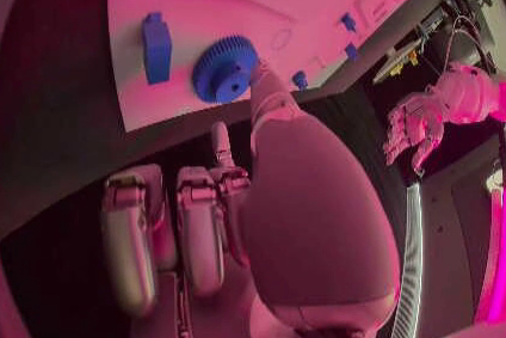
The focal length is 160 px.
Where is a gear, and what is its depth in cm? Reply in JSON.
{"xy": [226, 67], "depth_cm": 11.9}
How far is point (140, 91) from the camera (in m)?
0.10
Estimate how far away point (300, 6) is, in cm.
11.5
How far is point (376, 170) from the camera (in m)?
1.34
